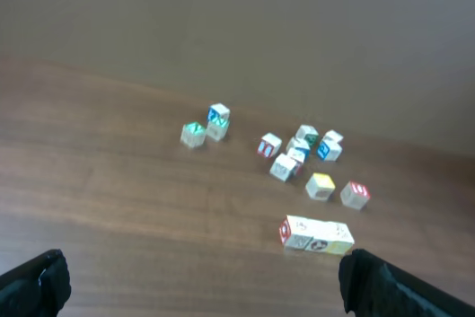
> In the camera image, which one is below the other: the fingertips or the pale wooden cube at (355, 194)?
The fingertips
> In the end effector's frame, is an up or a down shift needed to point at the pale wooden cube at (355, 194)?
Down
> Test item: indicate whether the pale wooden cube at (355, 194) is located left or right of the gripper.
Right
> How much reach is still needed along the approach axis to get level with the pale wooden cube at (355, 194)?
About 12.8 in
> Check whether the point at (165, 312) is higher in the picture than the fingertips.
No
